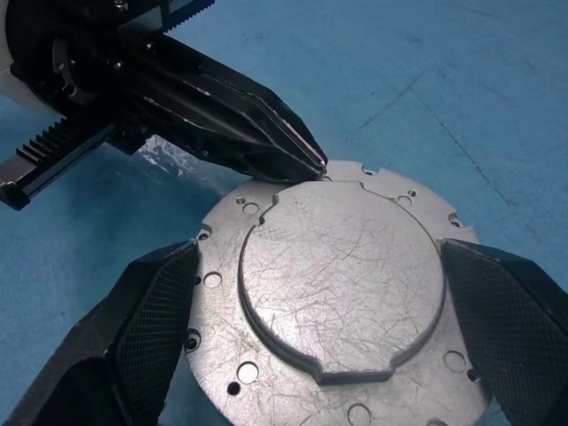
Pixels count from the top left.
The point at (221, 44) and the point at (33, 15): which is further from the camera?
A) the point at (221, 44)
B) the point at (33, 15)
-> A
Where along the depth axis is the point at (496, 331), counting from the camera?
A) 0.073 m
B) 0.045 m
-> A
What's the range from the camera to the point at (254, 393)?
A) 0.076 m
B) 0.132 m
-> A
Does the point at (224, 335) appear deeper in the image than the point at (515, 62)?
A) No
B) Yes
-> A
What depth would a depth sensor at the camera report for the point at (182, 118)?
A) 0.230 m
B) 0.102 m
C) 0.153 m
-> B
